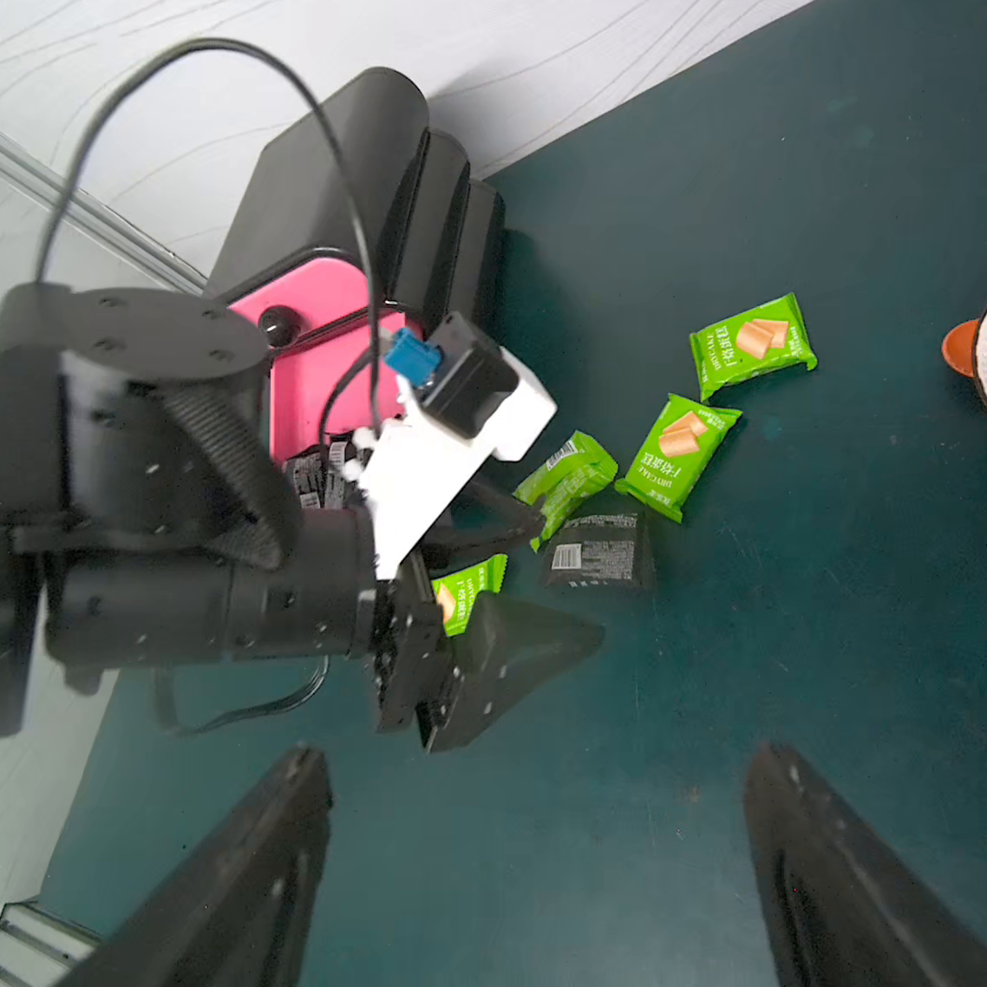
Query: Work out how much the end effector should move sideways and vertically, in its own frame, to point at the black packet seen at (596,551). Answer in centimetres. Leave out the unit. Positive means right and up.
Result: [4.6, -13.4]
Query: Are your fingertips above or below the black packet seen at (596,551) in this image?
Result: below
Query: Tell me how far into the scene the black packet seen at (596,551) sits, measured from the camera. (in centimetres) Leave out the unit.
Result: 38.0
